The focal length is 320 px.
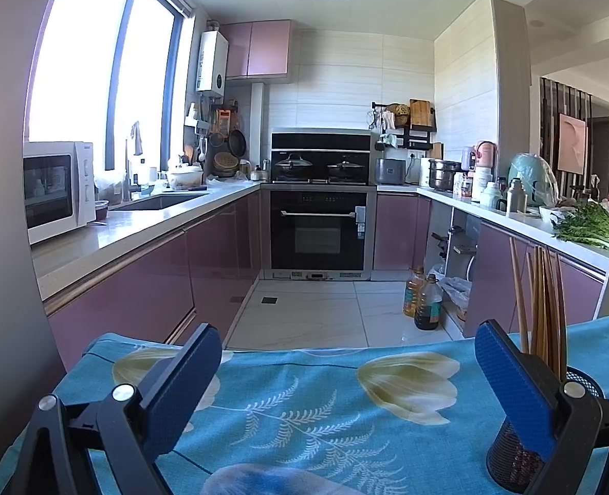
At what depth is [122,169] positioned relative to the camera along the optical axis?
4.375 ft

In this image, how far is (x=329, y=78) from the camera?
8.692ft

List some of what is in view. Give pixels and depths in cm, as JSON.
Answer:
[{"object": "tiled kitchen floor", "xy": [314, 309], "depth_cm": 212.1}]

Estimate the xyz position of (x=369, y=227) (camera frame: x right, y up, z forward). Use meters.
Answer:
(0.508, 0.156, 2.434)

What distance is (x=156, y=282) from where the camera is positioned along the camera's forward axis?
886mm

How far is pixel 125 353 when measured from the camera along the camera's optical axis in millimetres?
375

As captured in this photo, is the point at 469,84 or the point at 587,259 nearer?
the point at 587,259

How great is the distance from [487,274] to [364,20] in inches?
92.42

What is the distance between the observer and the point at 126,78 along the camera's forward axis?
150.1 centimetres

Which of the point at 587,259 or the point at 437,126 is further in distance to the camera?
the point at 437,126

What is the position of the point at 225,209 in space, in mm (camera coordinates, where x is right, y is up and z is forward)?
(-423, 199, 1652)

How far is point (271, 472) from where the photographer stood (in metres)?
0.232

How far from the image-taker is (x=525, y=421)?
0.208 ft

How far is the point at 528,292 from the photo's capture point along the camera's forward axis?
0.922 metres

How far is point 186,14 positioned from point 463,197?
8.019 ft

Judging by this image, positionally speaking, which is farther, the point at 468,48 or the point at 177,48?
the point at 177,48

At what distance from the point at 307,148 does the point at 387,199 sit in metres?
0.857

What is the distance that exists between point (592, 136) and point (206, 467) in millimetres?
4832
